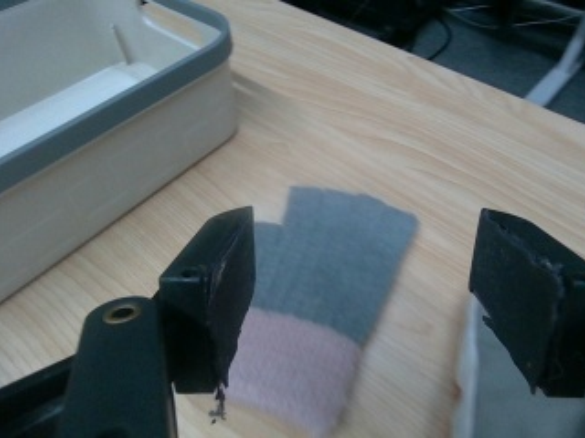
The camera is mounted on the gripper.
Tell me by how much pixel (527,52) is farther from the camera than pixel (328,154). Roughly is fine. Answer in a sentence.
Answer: Subtracting the depth of pixel (328,154) from that of pixel (527,52) gives 1111 millimeters.
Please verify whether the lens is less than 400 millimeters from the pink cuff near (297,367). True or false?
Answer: True
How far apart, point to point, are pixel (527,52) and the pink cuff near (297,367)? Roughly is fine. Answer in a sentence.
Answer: The distance of pixel (527,52) from the pink cuff near (297,367) is about 1677 millimeters.
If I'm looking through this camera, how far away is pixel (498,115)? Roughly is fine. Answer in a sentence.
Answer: The camera sees pixel (498,115) at a depth of 340 millimeters.
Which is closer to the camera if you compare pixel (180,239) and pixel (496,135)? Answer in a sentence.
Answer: Of pixel (180,239) and pixel (496,135), the lower depth value goes to pixel (180,239).
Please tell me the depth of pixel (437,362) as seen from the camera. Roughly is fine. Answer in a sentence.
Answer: Seen from the camera, pixel (437,362) lies at a depth of 217 millimeters.
